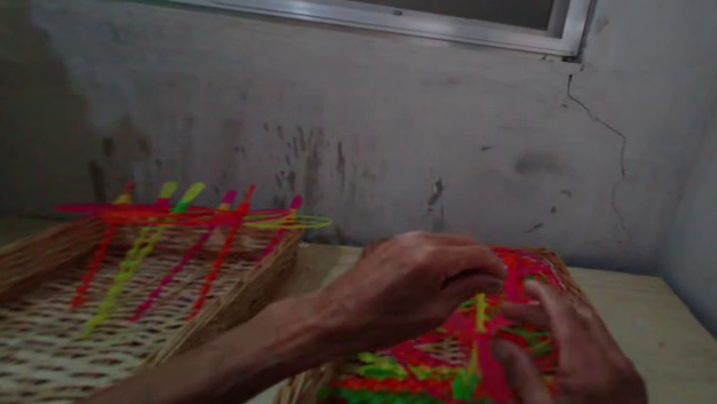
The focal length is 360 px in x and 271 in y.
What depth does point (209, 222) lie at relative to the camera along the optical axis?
65.2cm

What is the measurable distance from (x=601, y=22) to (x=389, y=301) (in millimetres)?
647

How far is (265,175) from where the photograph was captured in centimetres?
78.4

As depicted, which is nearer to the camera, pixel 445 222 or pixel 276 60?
pixel 276 60

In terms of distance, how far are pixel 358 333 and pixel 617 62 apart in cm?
65.0

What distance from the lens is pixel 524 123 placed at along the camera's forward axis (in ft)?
1.951

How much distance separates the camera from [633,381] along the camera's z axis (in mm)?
179

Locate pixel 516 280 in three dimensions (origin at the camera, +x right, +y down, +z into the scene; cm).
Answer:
(22.2, 15.6, 51.9)

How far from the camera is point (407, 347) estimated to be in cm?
50.0

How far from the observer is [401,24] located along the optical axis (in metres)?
0.595

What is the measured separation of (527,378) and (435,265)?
10.4cm

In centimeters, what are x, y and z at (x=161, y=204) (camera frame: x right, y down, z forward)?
(-28.2, -0.7, 71.7)

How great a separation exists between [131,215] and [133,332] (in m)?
0.223

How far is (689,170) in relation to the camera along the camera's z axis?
55.0 cm

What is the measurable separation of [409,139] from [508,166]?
20.3 centimetres

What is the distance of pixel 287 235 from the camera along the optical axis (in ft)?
2.178

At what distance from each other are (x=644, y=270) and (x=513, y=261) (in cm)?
40.3

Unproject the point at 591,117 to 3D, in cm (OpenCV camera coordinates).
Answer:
(41.8, -19.5, 55.4)

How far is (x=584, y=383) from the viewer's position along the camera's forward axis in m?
0.179
